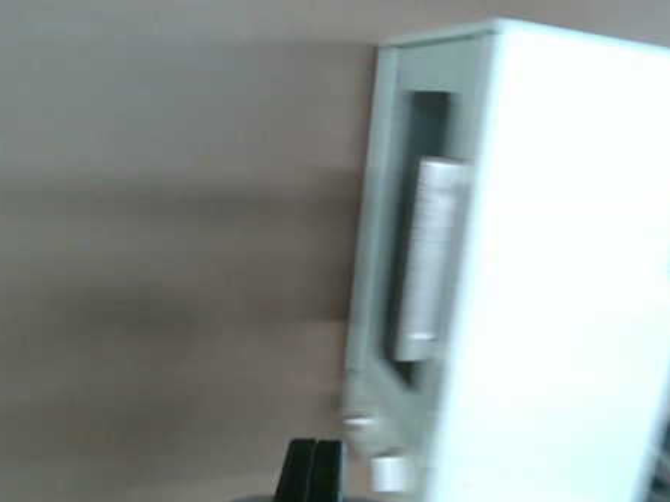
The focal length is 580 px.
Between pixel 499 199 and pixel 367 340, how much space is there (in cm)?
22.7

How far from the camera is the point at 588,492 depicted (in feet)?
1.472

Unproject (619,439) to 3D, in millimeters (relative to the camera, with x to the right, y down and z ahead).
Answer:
(225, 149, 442)

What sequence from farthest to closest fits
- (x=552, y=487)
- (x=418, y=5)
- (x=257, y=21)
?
(x=418, y=5) → (x=257, y=21) → (x=552, y=487)

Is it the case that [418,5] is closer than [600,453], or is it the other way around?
[600,453]

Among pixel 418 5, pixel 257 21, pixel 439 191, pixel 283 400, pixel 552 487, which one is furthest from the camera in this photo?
pixel 283 400

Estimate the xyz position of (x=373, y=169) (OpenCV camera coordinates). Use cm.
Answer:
(3.5, -7.5, 53.1)

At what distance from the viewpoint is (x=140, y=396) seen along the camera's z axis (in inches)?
20.86

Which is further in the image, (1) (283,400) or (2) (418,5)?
(1) (283,400)

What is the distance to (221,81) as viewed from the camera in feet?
1.583

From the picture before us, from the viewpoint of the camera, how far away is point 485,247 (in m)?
0.356

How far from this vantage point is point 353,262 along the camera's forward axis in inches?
22.00

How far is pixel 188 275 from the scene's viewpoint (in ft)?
1.690

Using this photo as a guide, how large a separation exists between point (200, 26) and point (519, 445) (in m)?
0.404

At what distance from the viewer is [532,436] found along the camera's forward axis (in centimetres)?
41.3

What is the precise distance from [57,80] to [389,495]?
1.364ft

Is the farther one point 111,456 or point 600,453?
point 111,456

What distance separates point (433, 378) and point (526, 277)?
0.094m

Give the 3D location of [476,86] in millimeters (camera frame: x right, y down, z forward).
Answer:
(86, -99, 347)

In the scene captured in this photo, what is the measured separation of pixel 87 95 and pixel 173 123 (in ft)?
0.216

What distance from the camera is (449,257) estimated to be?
1.210 ft

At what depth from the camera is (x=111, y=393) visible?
0.521m

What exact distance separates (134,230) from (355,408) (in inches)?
9.99
